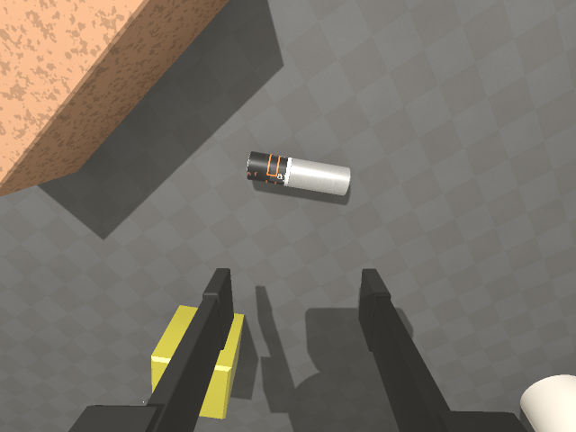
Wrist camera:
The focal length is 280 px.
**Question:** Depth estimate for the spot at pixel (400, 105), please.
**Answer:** 13.5cm

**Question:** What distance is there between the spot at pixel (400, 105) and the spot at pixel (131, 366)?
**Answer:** 24.7cm

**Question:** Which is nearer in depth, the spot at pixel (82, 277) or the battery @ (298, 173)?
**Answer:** the battery @ (298, 173)

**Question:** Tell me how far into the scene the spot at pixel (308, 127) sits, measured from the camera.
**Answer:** 14.0cm

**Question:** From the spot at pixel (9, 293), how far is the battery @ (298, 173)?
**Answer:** 20.7cm

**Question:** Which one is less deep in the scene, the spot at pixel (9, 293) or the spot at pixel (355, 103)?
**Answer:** the spot at pixel (355, 103)

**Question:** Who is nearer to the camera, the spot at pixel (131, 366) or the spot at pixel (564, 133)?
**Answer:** the spot at pixel (564, 133)

